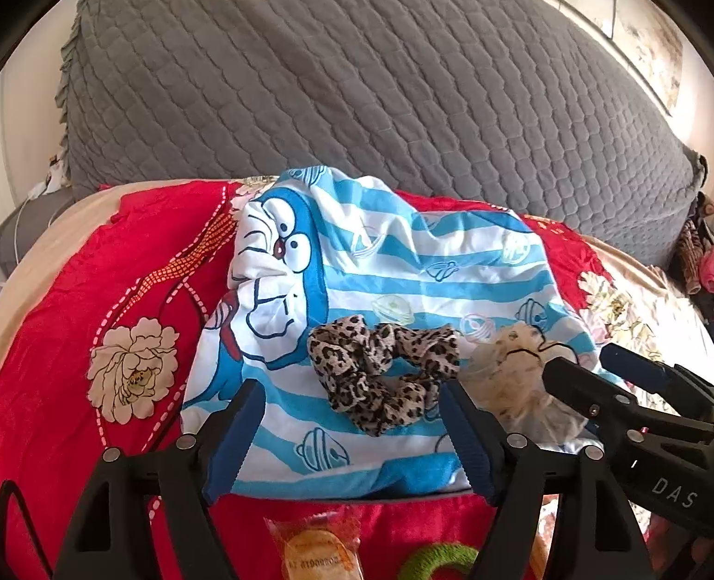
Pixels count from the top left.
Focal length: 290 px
How much distance separates the camera from point (421, 175) in cm? -> 47.5
How much distance separates the camera from point (438, 381) in cm? -> 17.0
How much distance separates the camera from point (314, 345) in cm? -> 16.8
How much distance separates the camera from point (494, 204) in cm? -> 51.6
How much distance separates the camera from point (582, 271) in cm? -> 32.8
How much distance separates the camera from point (239, 540) in cm? -> 10.8
Could you estimate how far point (434, 336) is from the camera in cm? -> 17.5
